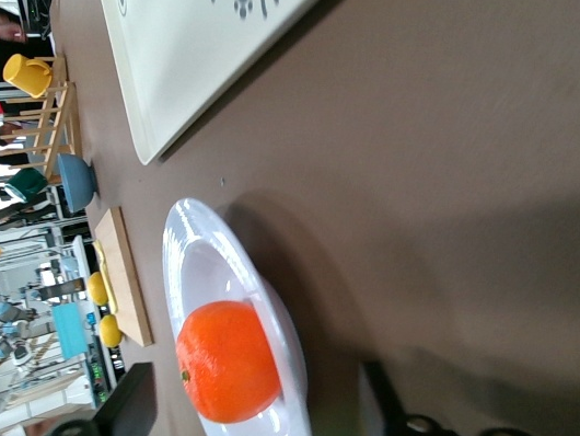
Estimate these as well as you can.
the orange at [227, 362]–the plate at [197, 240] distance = 0.09 metres
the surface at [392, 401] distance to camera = 0.12 metres
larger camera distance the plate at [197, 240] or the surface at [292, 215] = The plate at [197, 240]
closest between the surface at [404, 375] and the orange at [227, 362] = The surface at [404, 375]
